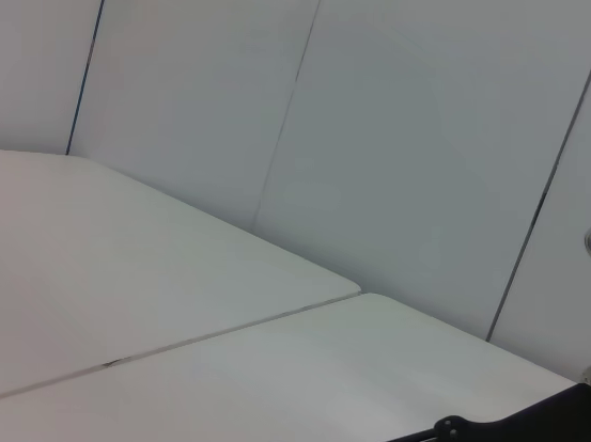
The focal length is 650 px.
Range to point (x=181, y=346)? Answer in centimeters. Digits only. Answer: 54.8
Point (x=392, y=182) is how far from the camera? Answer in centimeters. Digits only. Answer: 90.4
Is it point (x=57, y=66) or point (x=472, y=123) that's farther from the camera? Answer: point (x=57, y=66)
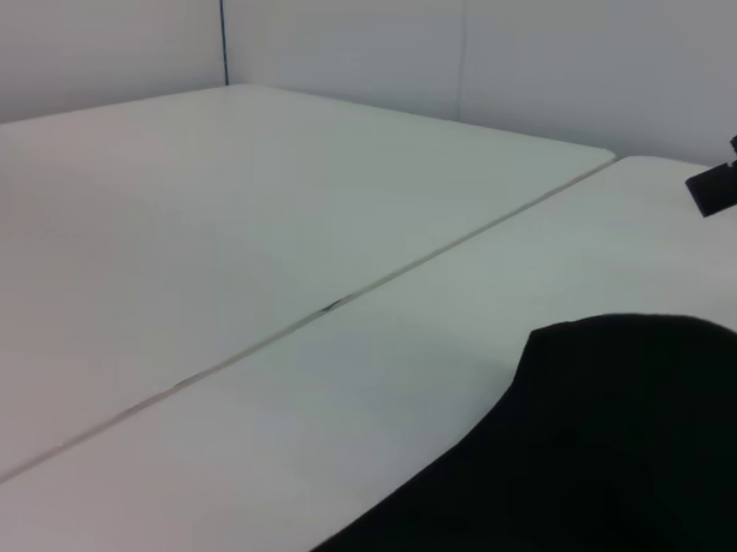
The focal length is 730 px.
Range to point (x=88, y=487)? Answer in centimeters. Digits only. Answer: 30.2
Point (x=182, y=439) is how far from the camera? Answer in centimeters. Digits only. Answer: 33.2
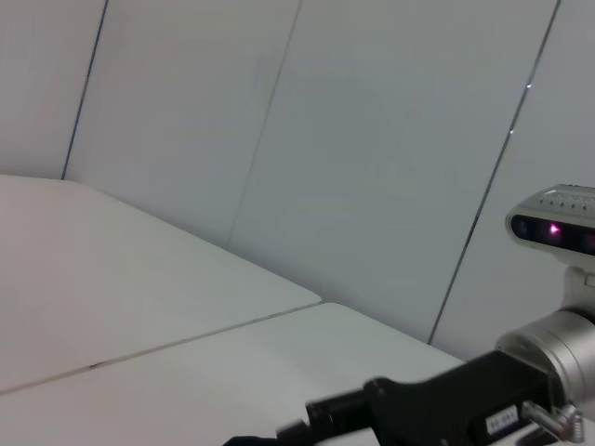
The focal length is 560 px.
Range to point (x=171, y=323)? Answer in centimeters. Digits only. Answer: 60.8
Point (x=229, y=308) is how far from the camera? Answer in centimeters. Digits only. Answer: 71.0
